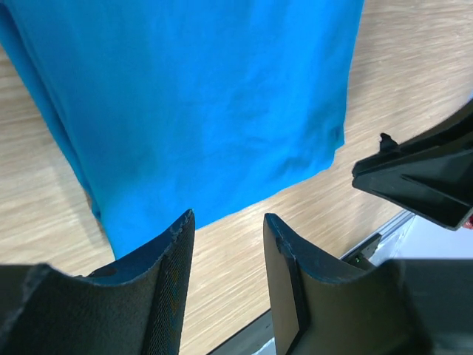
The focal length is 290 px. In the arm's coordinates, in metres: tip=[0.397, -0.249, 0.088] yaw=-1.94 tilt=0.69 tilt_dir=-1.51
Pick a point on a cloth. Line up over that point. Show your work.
Cloth: at (204, 106)
Where the gripper would land: (182, 170)
Gap right in the image ≈ 0.019 m
Gap up in the image ≈ 0.036 m
Image right, in the arm's axes = (cos(yaw), sin(yaw)) = (cos(-1.94), sin(-1.94)) = (-0.361, -0.933)
Image up, in the arm's axes = (-sin(yaw), cos(yaw)) = (0.933, -0.361)
Move = gap right · image right + gap up · image up = 0.019 · (-0.361, -0.933) + 0.036 · (0.933, -0.361) = (0.027, -0.031) m
New position = tip + move = (0.397, -0.249) + (0.027, -0.031) = (0.424, -0.280) m
Distance to move = √(0.027² + (-0.031)²) = 0.041 m
Lined up to begin with (within 0.02 m)? 0.041 ≥ 0.02, so no
